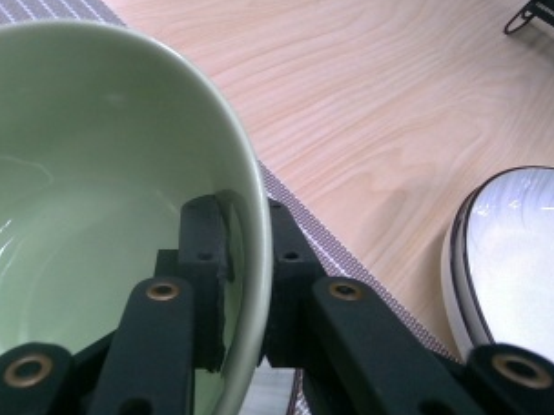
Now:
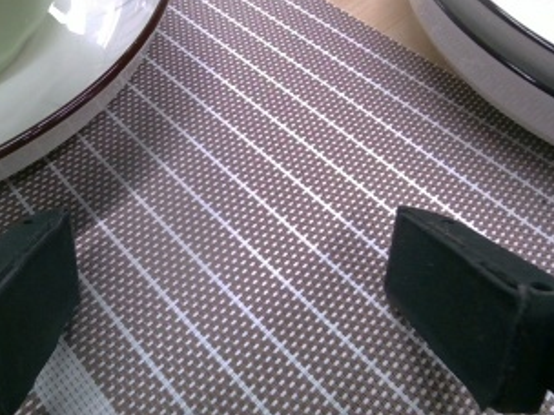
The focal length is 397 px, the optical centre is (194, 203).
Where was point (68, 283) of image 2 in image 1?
on the gripper
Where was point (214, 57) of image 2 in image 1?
hidden
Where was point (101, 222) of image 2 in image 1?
out of view
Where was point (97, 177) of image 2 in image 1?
out of view
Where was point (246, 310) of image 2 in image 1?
out of view
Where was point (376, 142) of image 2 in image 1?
out of view
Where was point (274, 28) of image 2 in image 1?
hidden
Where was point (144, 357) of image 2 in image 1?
out of view
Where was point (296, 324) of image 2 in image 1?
out of view
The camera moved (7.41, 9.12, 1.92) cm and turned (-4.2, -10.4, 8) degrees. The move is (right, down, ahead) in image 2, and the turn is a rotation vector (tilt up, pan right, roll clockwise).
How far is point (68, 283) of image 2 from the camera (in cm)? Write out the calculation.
In image 1: it moves with the camera, so can't triangulate
Depth: about 8.4 cm
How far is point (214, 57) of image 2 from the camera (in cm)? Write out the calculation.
In image 1: hidden, so can't triangulate
Depth: about 14.4 cm
